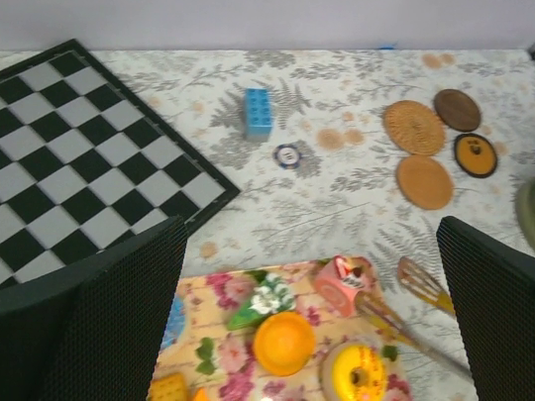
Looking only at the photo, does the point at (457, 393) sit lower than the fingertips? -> yes
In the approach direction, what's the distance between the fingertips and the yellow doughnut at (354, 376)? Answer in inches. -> 1.5 inches
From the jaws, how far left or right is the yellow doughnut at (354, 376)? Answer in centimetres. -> 3.8 centimetres to the right
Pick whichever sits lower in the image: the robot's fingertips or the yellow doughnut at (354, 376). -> the yellow doughnut at (354, 376)
